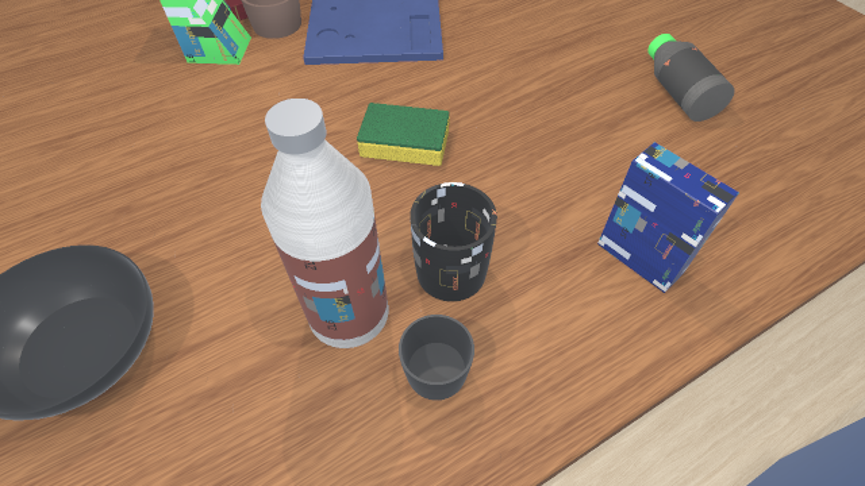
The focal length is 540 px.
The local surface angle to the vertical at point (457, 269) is 1 degree.
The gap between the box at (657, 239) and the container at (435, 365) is 165 mm.
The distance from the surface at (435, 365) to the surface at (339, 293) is 106 mm.
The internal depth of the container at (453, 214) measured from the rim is 79 mm.
